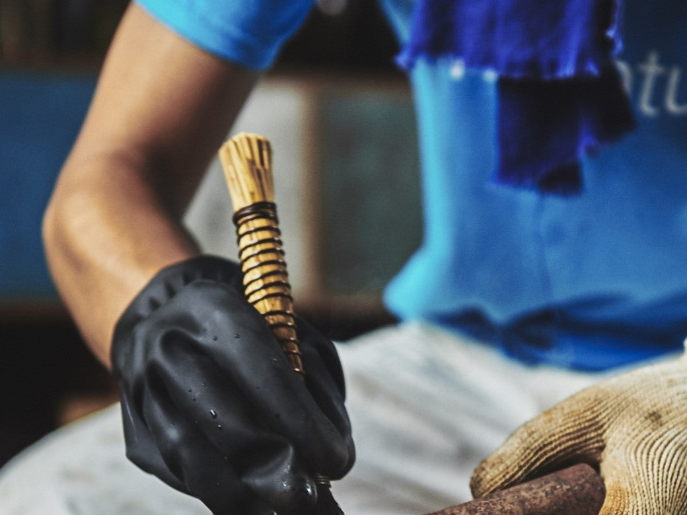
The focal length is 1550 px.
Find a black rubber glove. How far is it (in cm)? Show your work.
Location: (228, 401)
Edge pixels: (150, 282), (306, 514)
Apparent span = sqrt((306 - 150)**2 + (514 - 282)**2) = 280 px
Actual span ~ 12.4 cm
Depth = focal length * actual span / apparent span = 1550 * 12.4 / 280 = 68.6 cm
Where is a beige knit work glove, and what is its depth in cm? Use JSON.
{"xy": [654, 465], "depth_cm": 71.2}
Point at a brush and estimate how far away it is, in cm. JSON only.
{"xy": [278, 317], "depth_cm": 71.5}
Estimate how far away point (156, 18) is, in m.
0.997
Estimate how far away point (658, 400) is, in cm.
74.7
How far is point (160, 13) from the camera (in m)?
0.993
